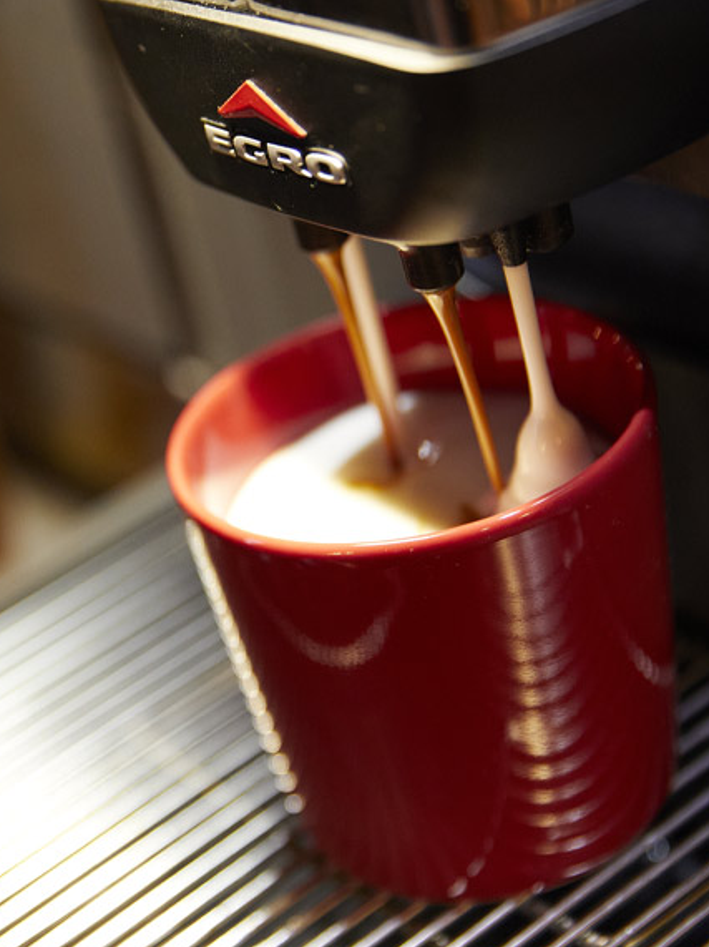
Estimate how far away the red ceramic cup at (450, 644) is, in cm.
29.6
